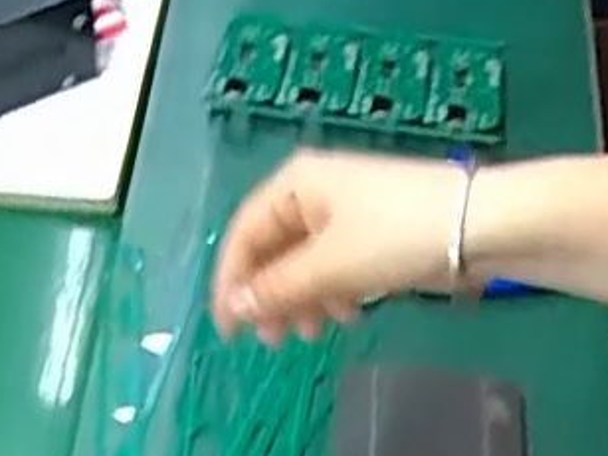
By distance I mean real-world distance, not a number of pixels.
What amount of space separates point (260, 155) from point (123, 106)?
9.7 cm

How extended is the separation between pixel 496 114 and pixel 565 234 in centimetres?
32.5

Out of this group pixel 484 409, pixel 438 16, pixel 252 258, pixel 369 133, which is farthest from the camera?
pixel 438 16

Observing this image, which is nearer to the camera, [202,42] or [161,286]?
[161,286]

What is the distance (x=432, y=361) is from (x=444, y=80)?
20.8 cm

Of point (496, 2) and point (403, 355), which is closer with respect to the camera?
point (403, 355)

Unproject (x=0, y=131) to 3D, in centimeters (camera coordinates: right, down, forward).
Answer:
(-20.1, -6.4, 75.1)

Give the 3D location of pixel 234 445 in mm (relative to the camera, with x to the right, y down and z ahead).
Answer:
(-37, 115, 604)

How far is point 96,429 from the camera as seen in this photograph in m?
0.617

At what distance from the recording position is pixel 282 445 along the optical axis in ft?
1.986

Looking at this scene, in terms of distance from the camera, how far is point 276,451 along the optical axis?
60.1 cm

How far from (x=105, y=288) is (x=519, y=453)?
0.249 m

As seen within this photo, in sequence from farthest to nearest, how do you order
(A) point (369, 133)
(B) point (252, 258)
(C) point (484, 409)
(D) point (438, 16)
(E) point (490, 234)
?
(D) point (438, 16) → (A) point (369, 133) → (C) point (484, 409) → (B) point (252, 258) → (E) point (490, 234)

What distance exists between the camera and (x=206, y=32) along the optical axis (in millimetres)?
775

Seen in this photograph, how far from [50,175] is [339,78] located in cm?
19.8

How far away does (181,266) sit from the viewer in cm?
67.1

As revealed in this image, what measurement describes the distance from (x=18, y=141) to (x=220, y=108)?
135 mm

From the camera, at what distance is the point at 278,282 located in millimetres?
462

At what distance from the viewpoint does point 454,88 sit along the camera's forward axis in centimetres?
75.3

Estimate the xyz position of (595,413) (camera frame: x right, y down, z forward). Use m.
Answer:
(0.162, 0.103, 0.651)

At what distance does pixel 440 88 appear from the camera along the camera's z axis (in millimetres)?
752

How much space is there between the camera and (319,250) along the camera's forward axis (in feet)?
1.485

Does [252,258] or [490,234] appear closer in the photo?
[490,234]
